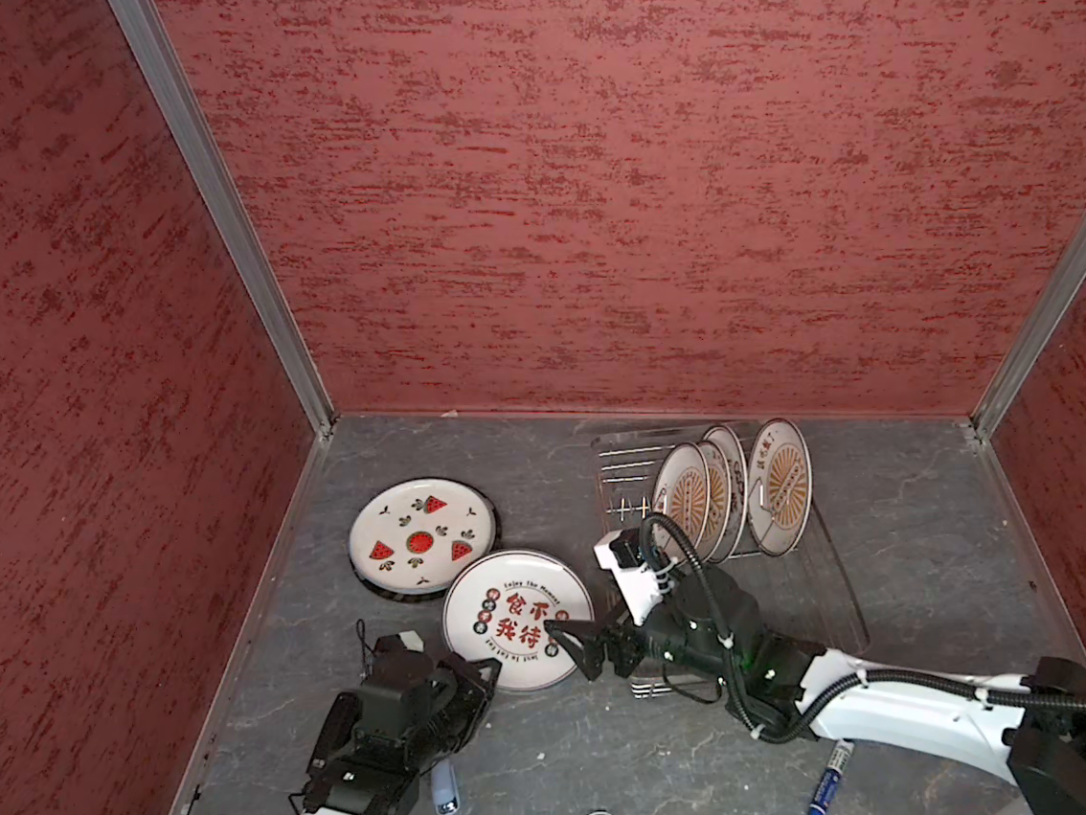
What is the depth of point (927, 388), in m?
1.242
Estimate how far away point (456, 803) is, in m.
0.820
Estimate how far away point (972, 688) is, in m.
0.507
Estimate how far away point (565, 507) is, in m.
1.118
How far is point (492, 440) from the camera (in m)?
1.219
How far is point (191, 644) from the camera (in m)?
0.898
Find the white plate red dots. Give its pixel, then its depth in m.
(717, 435), 1.015 m
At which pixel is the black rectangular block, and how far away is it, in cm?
(324, 765), 64.3 cm
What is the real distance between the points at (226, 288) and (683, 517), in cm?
73.4
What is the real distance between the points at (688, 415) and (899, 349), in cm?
37.9
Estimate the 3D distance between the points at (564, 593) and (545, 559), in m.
0.054
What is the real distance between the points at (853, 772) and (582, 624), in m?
0.421
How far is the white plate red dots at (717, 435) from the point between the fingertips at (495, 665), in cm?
44.7
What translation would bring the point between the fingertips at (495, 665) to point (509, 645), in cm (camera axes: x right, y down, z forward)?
1.3, -1.9, 2.2
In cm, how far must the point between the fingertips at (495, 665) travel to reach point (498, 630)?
4.5
